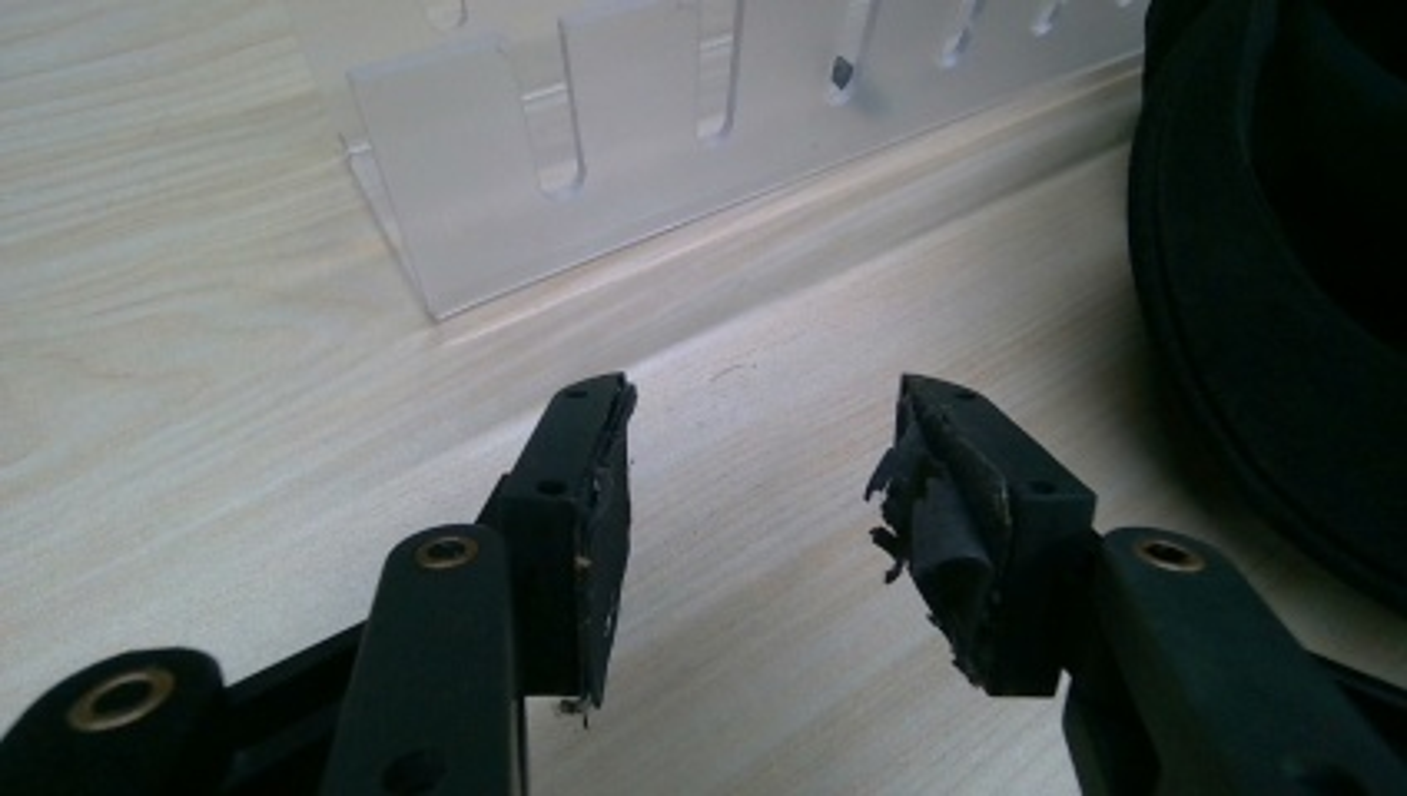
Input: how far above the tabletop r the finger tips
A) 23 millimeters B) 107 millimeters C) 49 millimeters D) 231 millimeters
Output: C) 49 millimeters
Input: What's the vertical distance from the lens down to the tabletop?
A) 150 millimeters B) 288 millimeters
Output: A) 150 millimeters
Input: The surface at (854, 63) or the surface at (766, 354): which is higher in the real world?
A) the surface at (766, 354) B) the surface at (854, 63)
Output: B) the surface at (854, 63)
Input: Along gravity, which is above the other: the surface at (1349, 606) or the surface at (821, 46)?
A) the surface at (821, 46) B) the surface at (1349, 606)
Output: A) the surface at (821, 46)
